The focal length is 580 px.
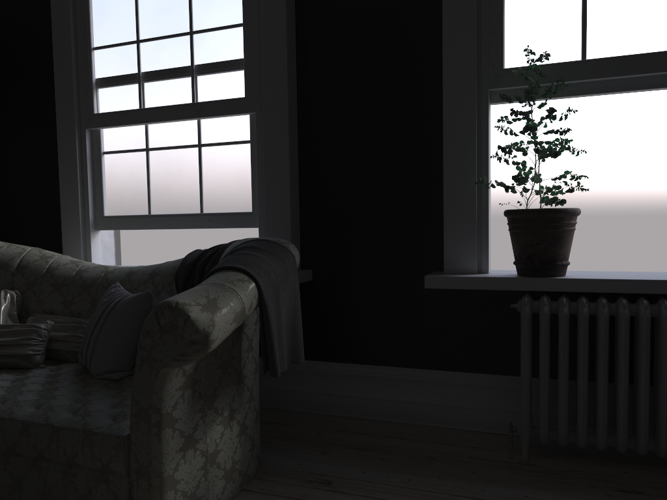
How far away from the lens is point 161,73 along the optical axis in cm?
386

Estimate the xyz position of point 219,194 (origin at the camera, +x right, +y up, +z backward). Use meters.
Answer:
(-0.75, 0.44, -3.82)

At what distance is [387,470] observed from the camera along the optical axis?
2804mm

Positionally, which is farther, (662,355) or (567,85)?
(567,85)

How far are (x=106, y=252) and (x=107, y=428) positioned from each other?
8.23 ft

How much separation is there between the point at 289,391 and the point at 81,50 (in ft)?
9.12

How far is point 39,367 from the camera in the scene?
3081 millimetres

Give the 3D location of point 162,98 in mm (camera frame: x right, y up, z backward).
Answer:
(-1145, 1092, -3869)

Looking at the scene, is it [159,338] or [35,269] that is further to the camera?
[35,269]

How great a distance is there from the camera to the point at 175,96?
3.83 m

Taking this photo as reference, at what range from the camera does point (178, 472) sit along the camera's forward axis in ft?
7.09

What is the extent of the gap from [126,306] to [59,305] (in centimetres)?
86

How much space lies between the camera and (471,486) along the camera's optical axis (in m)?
2.61

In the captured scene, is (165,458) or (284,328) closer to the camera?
(165,458)

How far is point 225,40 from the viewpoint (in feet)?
12.0

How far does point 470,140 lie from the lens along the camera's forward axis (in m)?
3.11

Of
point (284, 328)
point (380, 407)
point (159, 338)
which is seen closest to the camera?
point (159, 338)

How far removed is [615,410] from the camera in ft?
9.48

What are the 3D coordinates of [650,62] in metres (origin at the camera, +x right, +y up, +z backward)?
(1.54, 0.97, -2.80)

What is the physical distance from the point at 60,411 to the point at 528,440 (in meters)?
2.18

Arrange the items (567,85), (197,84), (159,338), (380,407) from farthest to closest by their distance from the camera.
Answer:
(197,84), (380,407), (567,85), (159,338)

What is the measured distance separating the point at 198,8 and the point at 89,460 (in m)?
2.83

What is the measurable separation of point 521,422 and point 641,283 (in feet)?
2.89
